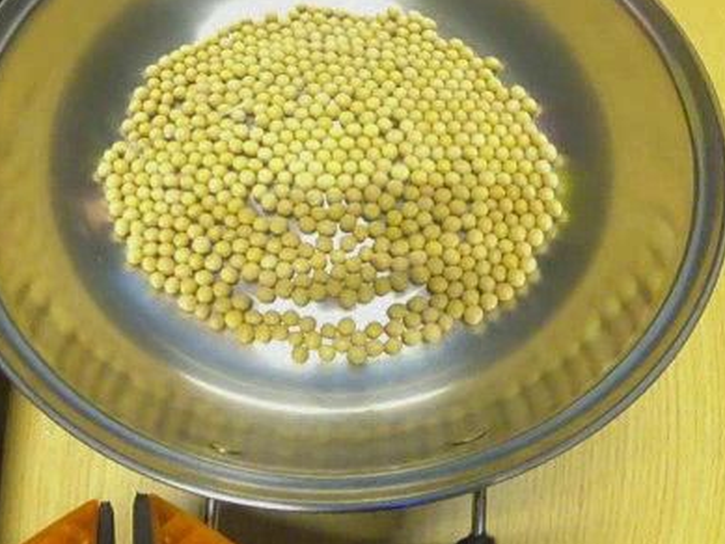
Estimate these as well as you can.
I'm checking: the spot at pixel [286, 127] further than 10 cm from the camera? yes
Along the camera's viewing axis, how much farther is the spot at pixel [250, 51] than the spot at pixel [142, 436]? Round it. approximately 9 cm
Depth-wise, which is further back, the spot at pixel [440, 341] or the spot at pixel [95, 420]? the spot at pixel [440, 341]
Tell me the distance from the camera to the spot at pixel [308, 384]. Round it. approximately 19 cm
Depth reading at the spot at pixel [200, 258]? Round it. approximately 20 cm
